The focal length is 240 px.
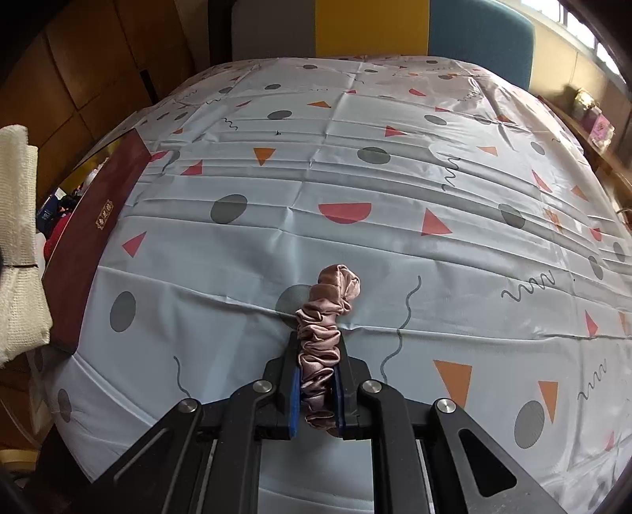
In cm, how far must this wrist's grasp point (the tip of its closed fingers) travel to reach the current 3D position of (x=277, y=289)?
3.9

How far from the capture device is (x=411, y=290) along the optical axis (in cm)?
13.8

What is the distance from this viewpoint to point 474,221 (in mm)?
159

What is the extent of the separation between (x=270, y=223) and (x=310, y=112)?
0.633ft

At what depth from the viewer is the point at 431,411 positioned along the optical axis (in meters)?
0.07

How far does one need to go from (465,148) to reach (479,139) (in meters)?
0.05

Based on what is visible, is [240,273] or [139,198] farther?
[139,198]

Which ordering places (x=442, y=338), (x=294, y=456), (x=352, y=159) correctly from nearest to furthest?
(x=294, y=456) → (x=442, y=338) → (x=352, y=159)

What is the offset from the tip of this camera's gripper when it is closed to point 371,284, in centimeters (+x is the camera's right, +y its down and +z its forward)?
(3.3, -3.2, 1.3)

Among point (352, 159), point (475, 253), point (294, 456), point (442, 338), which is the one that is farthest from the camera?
point (352, 159)

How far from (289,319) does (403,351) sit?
6.6 centimetres

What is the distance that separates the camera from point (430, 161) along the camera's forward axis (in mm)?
195

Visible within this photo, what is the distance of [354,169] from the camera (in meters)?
0.19

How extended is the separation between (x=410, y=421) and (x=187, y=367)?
0.12 m

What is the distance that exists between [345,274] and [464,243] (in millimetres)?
102

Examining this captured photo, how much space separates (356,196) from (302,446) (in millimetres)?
168

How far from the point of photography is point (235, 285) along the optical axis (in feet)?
0.47

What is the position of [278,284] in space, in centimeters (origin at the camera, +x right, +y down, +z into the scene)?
(-2.1, 0.5, 14.4)

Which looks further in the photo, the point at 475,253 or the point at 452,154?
the point at 452,154

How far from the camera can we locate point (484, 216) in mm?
161

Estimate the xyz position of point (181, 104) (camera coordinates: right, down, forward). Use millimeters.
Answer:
(-290, -376, 371)

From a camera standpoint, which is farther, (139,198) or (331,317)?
(139,198)

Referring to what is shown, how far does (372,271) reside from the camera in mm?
146

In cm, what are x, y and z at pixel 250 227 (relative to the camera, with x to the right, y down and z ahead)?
(-4.6, -3.4, 16.7)

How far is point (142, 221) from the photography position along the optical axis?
184 millimetres

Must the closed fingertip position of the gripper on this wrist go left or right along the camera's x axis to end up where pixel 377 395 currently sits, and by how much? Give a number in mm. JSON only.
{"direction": "right", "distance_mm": 20}

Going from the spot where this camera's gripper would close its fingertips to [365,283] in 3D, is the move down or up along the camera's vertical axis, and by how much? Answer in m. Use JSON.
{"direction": "up", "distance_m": 0.032}
